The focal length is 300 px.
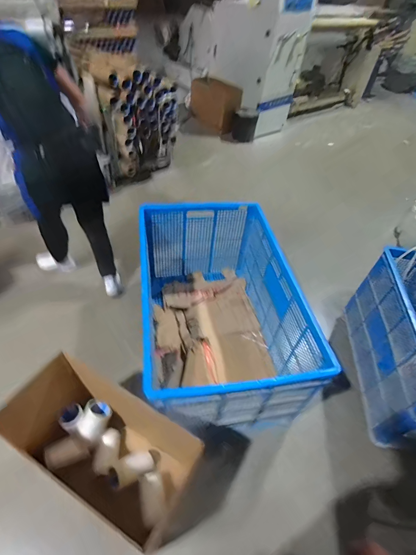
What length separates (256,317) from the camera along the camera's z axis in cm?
176.6

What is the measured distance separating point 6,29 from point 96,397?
4.650ft

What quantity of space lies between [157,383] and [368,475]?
1.017 meters

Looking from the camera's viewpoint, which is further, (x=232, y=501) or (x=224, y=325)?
(x=224, y=325)

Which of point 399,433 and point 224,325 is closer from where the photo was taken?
point 399,433

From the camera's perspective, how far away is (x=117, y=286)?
1.824 m

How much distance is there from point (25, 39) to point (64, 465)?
1.623 metres

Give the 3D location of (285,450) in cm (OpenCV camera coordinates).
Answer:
(35.0, 78.2, 134.2)

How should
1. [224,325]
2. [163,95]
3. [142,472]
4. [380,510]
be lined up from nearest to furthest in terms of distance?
[142,472] < [380,510] < [224,325] < [163,95]

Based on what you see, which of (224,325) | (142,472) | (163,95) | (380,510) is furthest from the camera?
(163,95)

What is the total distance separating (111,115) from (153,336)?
180.3cm

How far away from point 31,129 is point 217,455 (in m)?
1.603

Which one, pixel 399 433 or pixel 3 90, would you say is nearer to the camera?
pixel 3 90

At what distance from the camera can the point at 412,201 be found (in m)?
2.289

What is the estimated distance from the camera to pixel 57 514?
1.256m

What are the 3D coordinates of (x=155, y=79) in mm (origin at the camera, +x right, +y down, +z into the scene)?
(-382, -1433, 2154)

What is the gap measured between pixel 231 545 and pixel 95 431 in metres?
0.663

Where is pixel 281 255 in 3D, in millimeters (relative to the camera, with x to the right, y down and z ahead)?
(343, -104, 1397)

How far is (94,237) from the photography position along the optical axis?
5.525ft

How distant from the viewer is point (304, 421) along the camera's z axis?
1.409m

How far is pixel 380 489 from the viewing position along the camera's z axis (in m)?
1.274

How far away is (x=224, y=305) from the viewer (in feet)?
6.019

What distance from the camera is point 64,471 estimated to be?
3.625 ft
